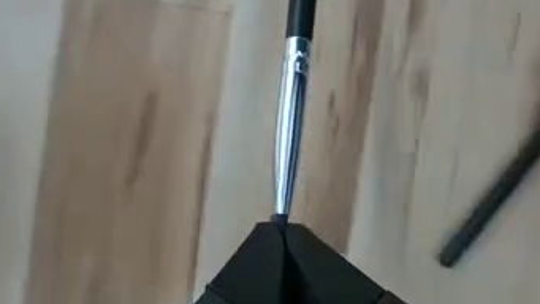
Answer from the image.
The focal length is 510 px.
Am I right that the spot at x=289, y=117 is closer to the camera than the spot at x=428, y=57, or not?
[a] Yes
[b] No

[a] Yes

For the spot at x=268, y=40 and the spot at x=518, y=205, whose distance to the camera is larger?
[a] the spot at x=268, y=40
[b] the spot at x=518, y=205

[b] the spot at x=518, y=205

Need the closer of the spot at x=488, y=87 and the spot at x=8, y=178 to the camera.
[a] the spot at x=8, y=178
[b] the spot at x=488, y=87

[a] the spot at x=8, y=178

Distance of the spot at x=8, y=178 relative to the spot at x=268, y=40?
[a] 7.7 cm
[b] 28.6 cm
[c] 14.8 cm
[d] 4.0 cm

[a] 7.7 cm

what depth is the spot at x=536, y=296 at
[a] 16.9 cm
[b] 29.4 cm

[a] 16.9 cm

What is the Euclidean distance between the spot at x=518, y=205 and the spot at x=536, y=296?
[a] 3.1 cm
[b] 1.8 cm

[a] 3.1 cm

